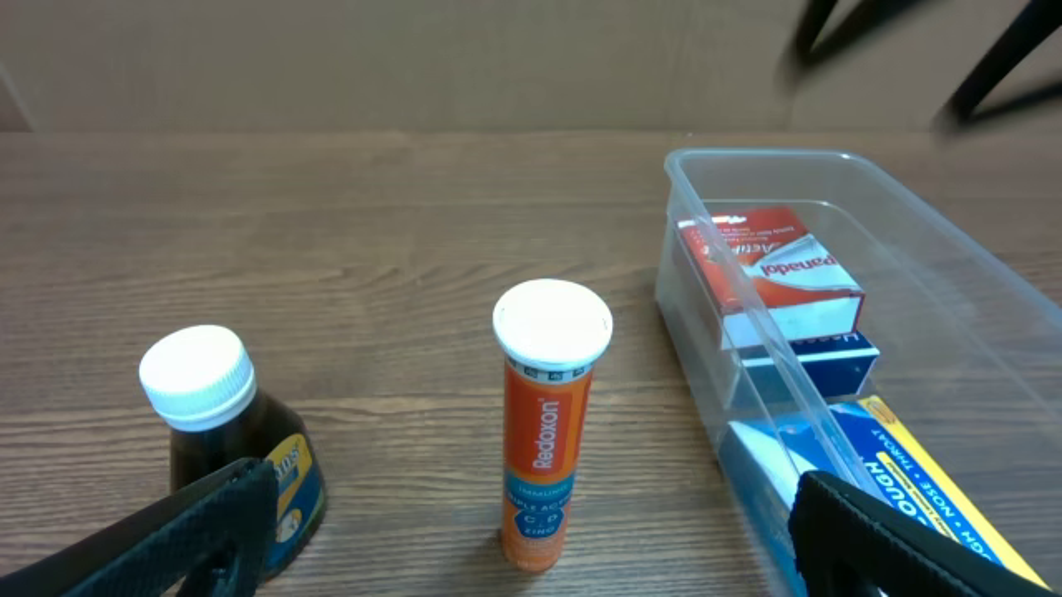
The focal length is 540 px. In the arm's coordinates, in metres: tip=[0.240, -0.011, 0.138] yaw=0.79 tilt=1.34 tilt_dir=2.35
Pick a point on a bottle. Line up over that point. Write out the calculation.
Bottle: at (229, 422)
Spot straight below the gripper: below the picture
Offset right in the picture: about -0.096 m
Offset up in the picture: about 0.057 m
Picture right, in the arm's axes = (cos(yaw), sin(yaw)) = (cos(0.79), sin(0.79)) = (0.704, 0.710)
Picture up, in the arm's axes = (-sin(yaw), cos(yaw)) = (-0.710, 0.704)
Move = offset right * picture right + offset up * picture up = -0.096 * (0.704, 0.710) + 0.057 * (-0.710, 0.704) = (-0.108, -0.028) m
Target = tip + move = (0.240, -0.011) + (-0.108, -0.028) = (0.132, -0.039) m
Length of the move = sqrt((-0.108)^2 + (-0.028)^2) = 0.112 m
Lined up before moving (within 0.02 m)? 0.112 >= 0.02, so no
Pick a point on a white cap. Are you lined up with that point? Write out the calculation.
White cap: at (196, 370)
Spot straight below the gripper: below the picture
Offset right in the picture: about -0.102 m
Offset up in the picture: about 0.061 m
Picture right, in the arm's axes = (cos(yaw), sin(yaw)) = (cos(0.79), sin(0.79)) = (0.704, 0.710)
Picture up, in the arm's axes = (-sin(yaw), cos(yaw)) = (-0.710, 0.704)
Move = offset right * picture right + offset up * picture up = -0.102 * (0.704, 0.710) + 0.061 * (-0.710, 0.704) = (-0.115, -0.029) m
Target = tip + move = (0.240, -0.011) + (-0.115, -0.029) = (0.125, -0.040) m
Length of the move = sqrt((-0.115)^2 + (-0.029)^2) = 0.119 m
Lined up (within 0.02 m)? 0.119 >= 0.02, so no
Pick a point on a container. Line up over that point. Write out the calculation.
Container: at (959, 324)
Spot straight below the gripper: below the picture
Offset right in the picture: about 0.223 m
Offset up in the picture: about 0.154 m
Picture right, in the arm's axes = (cos(yaw), sin(yaw)) = (cos(0.79), sin(0.79)) = (0.704, 0.710)
Picture up, in the arm's axes = (-sin(yaw), cos(yaw)) = (-0.710, 0.704)
Move = offset right * picture right + offset up * picture up = 0.223 * (0.704, 0.710) + 0.154 * (-0.710, 0.704) = (0.048, 0.267) m
Target = tip + move = (0.240, -0.011) + (0.048, 0.267) = (0.288, 0.256) m
Length of the move = sqrt(0.048^2 + 0.267^2) = 0.271 m
Lined up before moving (within 0.02 m)? 0.271 >= 0.02, so no
